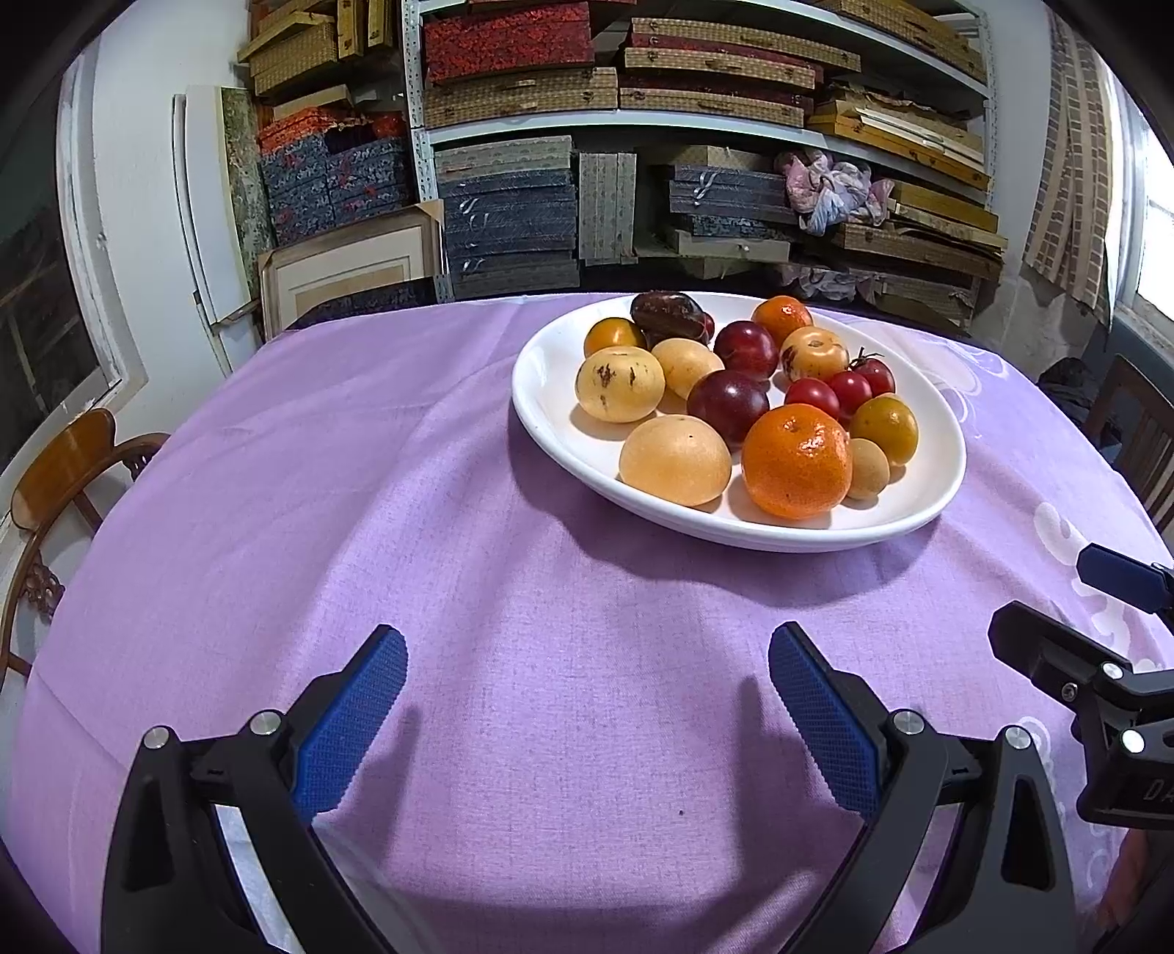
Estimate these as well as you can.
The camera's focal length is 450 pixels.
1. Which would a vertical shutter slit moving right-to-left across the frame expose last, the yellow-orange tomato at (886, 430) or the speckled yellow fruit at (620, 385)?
The speckled yellow fruit
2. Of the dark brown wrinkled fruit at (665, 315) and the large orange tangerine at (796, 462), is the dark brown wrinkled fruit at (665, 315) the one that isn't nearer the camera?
Yes
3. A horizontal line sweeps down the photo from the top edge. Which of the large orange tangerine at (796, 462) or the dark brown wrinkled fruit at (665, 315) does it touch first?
The dark brown wrinkled fruit
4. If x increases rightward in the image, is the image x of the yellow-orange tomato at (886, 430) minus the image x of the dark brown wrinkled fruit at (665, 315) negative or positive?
Positive
